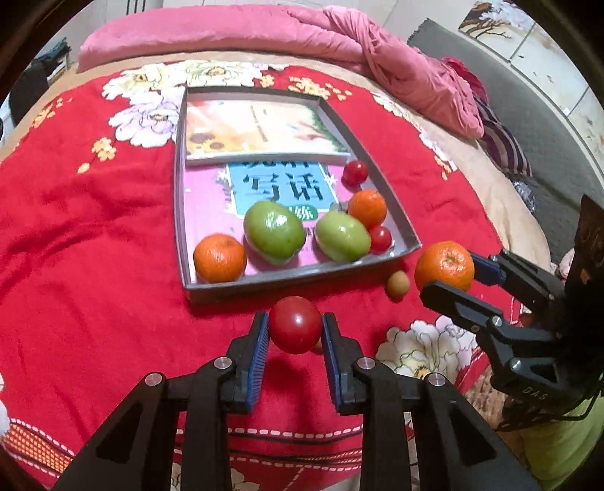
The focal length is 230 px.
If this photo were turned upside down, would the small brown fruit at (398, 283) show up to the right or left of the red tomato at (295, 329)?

left

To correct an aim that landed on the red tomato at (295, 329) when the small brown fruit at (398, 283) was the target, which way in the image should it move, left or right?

right

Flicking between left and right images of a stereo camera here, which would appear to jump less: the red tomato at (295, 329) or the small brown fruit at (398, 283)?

the small brown fruit

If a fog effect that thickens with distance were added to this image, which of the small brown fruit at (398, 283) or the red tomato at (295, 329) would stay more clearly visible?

the red tomato

